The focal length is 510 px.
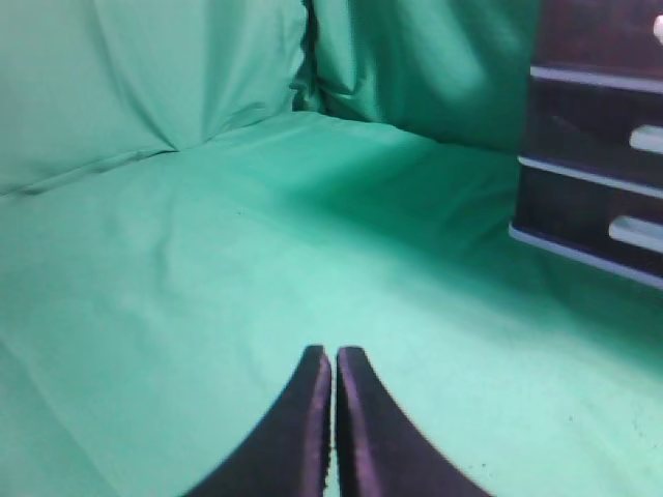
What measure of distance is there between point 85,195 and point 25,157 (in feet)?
0.335

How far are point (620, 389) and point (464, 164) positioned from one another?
454mm

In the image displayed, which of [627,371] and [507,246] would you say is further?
[507,246]

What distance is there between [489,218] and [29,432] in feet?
1.668

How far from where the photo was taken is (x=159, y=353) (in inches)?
18.11

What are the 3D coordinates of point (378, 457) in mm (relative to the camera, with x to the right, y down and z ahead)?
(6, 32, 72)

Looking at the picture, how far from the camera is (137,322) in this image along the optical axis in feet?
1.651

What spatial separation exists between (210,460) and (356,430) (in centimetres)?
31.9

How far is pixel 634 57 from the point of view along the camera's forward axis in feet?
1.378

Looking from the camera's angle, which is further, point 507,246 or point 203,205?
point 203,205

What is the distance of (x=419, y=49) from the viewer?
85.1cm

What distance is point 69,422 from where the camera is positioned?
0.399m

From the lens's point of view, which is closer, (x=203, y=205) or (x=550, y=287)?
(x=550, y=287)

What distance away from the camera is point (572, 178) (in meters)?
0.504

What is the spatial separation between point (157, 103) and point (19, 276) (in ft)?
1.296

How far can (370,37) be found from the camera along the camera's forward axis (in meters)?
0.931

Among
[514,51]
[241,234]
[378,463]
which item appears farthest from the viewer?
[514,51]

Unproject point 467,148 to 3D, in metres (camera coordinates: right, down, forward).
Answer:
(0.217, -0.132, 0.826)

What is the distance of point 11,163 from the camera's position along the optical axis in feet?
2.544

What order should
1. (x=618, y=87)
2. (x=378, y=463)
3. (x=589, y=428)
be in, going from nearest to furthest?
(x=378, y=463), (x=589, y=428), (x=618, y=87)

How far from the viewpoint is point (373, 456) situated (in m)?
0.072

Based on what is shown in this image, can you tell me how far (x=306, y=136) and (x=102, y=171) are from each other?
36.3 centimetres

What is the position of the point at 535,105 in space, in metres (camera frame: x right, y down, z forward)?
(0.198, -0.123, 0.503)
